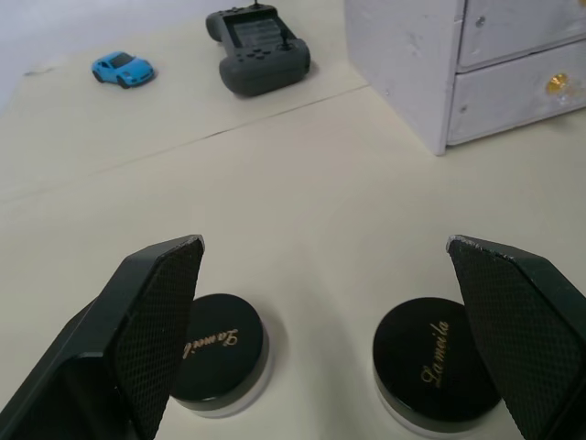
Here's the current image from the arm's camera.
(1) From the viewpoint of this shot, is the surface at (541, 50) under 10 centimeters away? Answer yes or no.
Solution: no
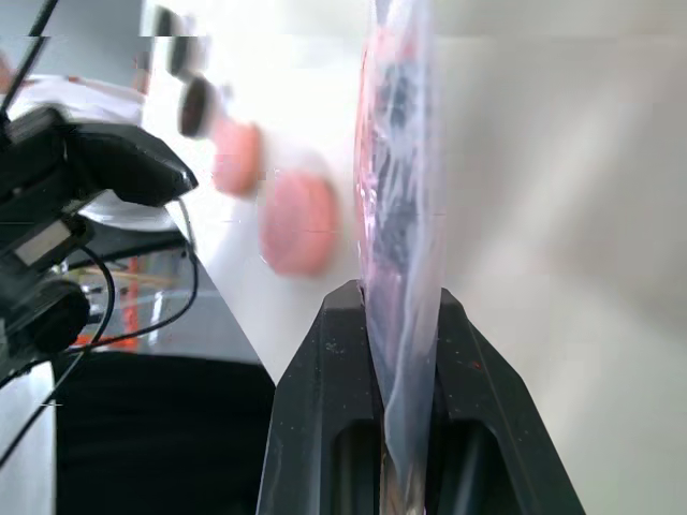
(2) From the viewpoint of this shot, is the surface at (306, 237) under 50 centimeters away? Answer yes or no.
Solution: yes
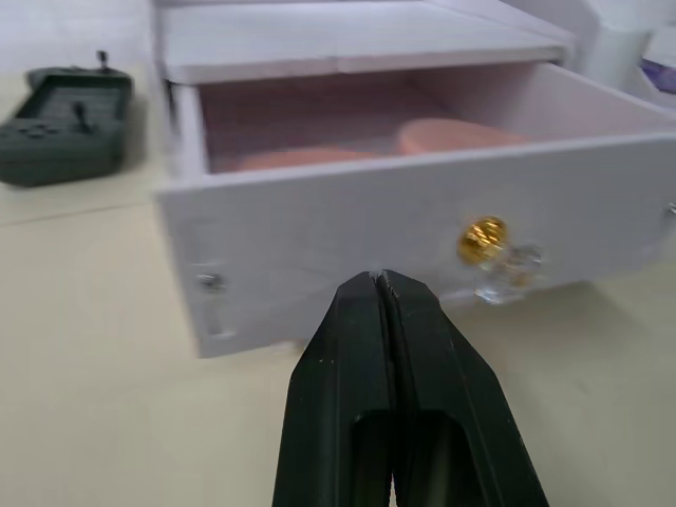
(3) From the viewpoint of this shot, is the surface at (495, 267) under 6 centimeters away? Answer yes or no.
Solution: no
